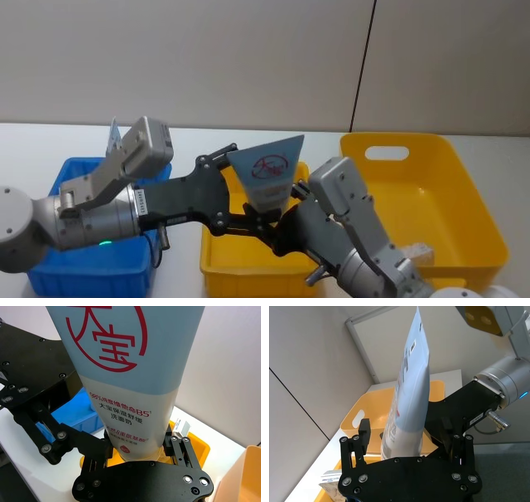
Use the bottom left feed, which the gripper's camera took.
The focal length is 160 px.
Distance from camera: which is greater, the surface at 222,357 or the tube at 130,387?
the surface at 222,357
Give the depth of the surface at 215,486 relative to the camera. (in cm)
~37.8 centimetres
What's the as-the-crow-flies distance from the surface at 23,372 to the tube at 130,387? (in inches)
~3.1 inches
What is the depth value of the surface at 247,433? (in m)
~0.491 metres
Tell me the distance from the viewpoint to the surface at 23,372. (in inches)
~4.3 inches
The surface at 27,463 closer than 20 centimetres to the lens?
no
